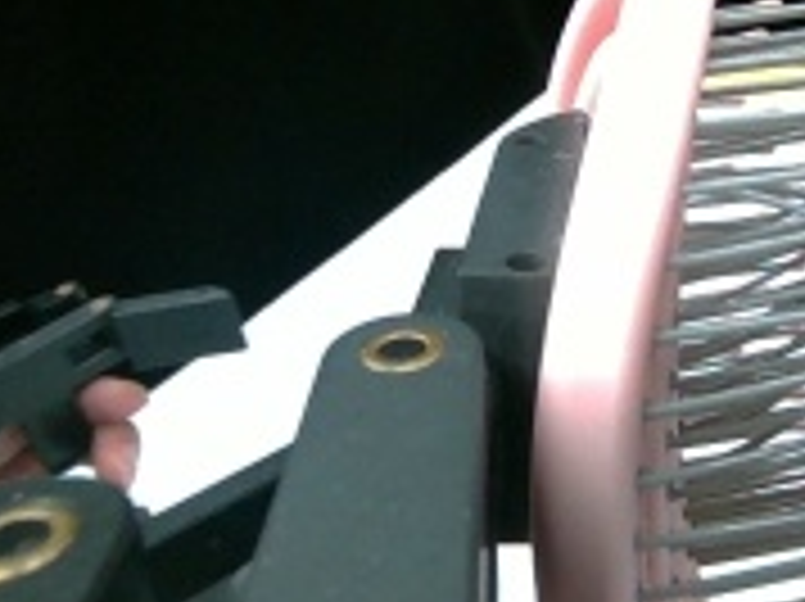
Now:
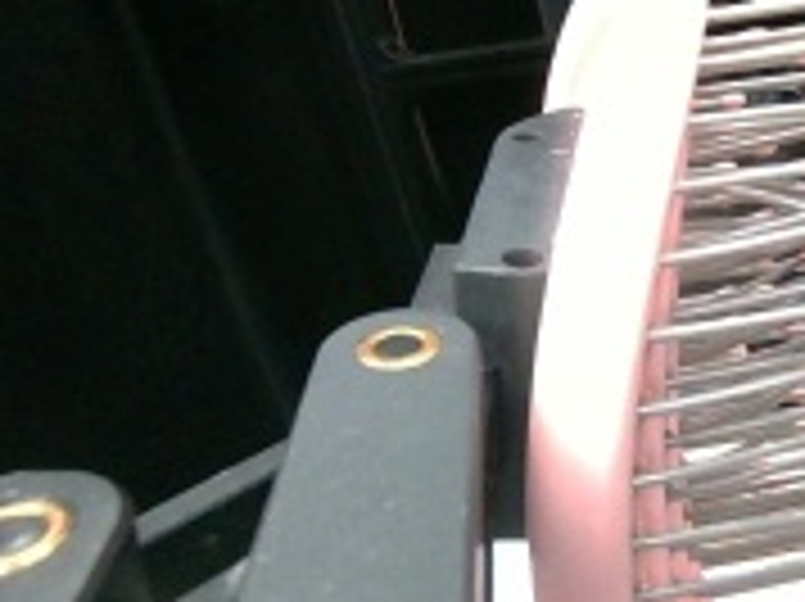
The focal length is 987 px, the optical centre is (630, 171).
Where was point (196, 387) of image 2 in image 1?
[481, 61]
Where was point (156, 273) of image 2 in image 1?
out of view
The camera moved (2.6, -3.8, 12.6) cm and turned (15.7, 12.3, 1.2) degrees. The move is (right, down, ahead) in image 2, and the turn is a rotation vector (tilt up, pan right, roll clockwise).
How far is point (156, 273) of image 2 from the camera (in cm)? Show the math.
In image 1: out of view, so can't triangulate
Depth by eye ≈ 123.8 cm
